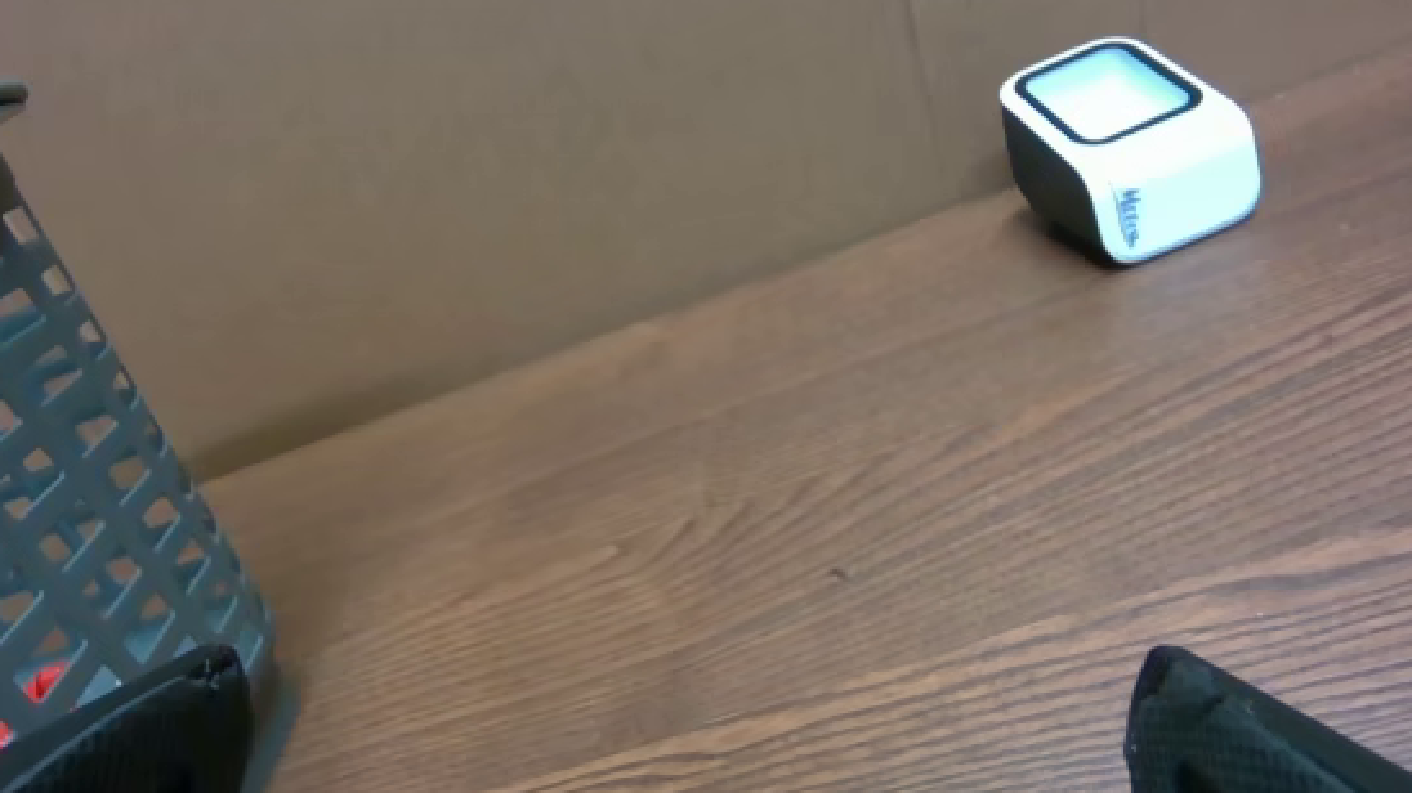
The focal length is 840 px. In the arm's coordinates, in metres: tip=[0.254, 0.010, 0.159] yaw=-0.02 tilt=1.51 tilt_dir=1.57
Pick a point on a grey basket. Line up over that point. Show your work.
Grey basket: at (45, 572)
Where the gripper would land: below the image
Gap right in the image: about -0.228 m
Gap up in the image: about 0.138 m
Image right, in the arm's axes = (cos(yaw), sin(yaw)) = (cos(-0.02), sin(-0.02)) = (1.000, -0.020)
Image up, in the arm's axes = (-sin(yaw), cos(yaw)) = (0.020, 1.000)
Move = gap right * image right + gap up * image up = -0.228 * (1.000, -0.020) + 0.138 * (0.020, 1.000) = (-0.225, 0.143) m
Target = tip + move = (0.254, 0.010) + (-0.225, 0.143) = (0.029, 0.153) m
Length of the move = sqrt((-0.225)^2 + 0.143^2) = 0.267 m
Lined up before the move (within 0.02 m)? 0.267 >= 0.02, so no
